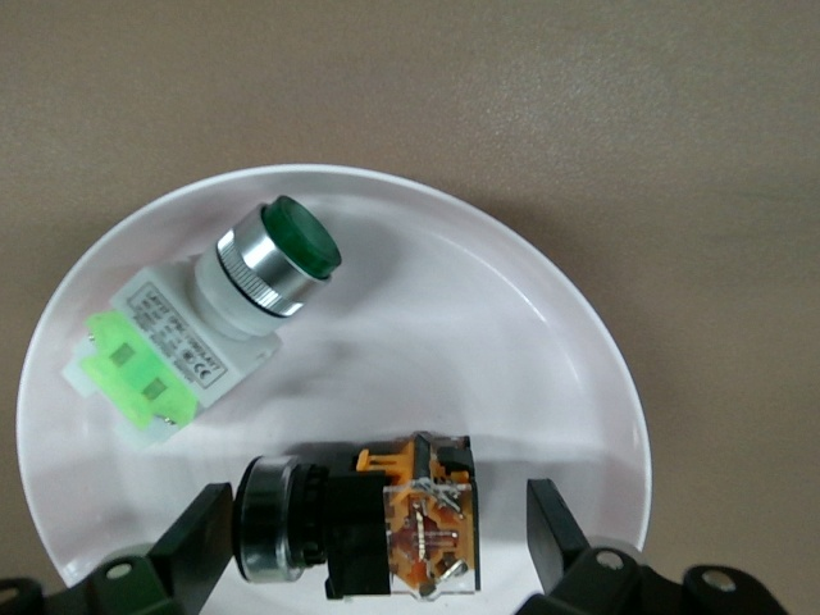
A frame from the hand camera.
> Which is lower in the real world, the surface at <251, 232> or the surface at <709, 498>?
the surface at <709, 498>
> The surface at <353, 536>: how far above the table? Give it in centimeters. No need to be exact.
3 cm
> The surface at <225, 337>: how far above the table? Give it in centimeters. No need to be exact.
3 cm
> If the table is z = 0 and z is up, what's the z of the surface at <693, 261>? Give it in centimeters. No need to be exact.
0 cm
